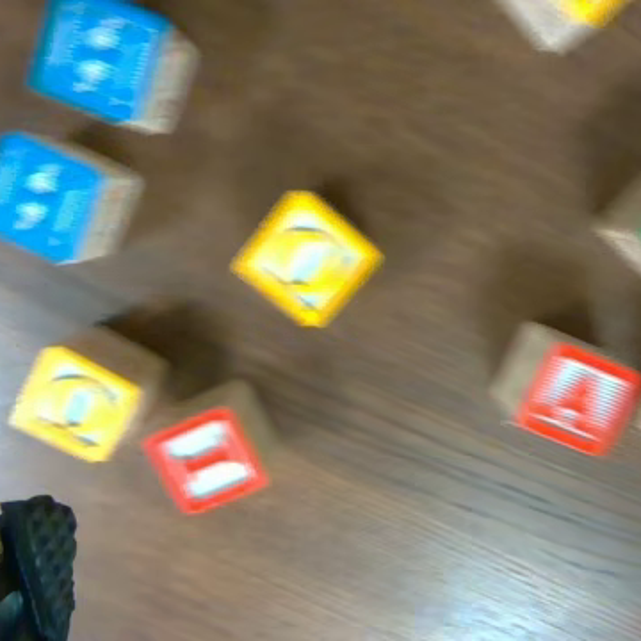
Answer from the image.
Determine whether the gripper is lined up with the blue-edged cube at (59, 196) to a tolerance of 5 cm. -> no
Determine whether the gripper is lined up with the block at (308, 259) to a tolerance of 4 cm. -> yes
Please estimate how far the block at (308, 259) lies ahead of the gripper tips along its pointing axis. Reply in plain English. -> The gripper's remaining advance to be level with the block at (308, 259) is 9.2 cm.
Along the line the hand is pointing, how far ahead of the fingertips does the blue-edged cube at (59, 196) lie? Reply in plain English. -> The approach-axis offset between the TCP and the blue-edged cube at (59, 196) is 9.7 cm.
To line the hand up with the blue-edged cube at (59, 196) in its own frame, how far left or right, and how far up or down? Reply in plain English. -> To center the blue-edged cube at (59, 196) on the tool axis, the gripper moves 8.7 cm left and 3.1 cm up.
